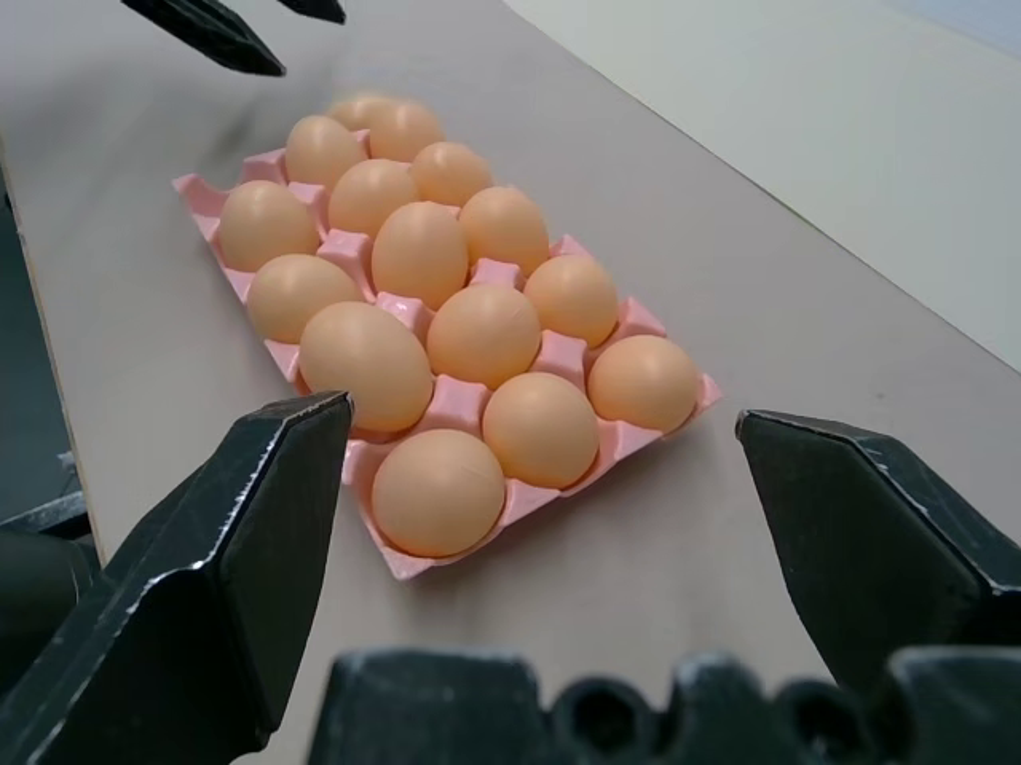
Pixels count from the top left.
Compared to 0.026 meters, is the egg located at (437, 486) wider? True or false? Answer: true
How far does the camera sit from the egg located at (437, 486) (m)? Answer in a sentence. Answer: The picture puts the egg located at (437, 486) at a depth of 0.185 meters.
